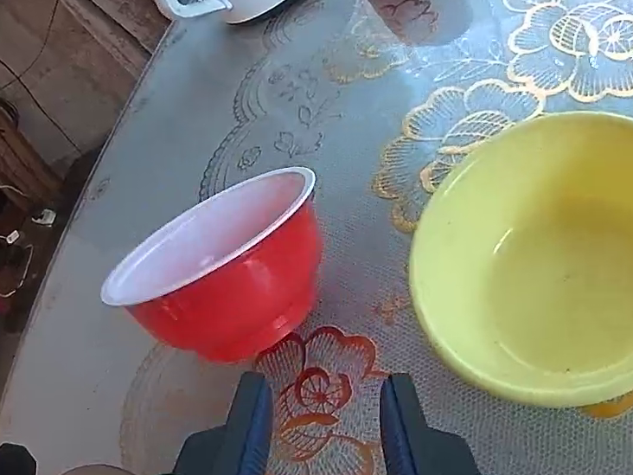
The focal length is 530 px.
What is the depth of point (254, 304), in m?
0.217
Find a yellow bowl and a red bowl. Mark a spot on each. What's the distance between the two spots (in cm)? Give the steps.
Yellow bowl: at (569, 256), depth ≈ 20.7 cm
Red bowl: at (223, 280), depth ≈ 20.8 cm
Gap in the image plane ≈ 14.3 cm
Depth gap = 20.8 - 20.7 = 0.1 cm
Straight-line distance = √(gap in the image plane² + depth gap²) = √(14.3² + 0.1²) = 14.3 cm
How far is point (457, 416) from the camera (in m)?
0.202
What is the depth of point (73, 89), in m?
1.437
